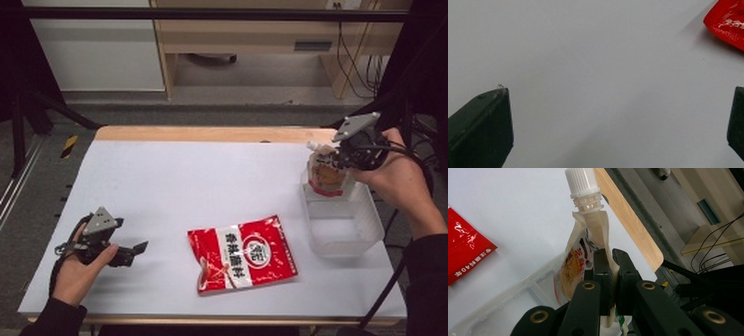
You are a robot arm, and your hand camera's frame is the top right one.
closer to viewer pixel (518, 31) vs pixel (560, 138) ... Pixel (560, 138).
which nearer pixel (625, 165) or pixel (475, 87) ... Pixel (625, 165).
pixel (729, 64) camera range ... 18 cm.
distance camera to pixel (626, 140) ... 15 cm.
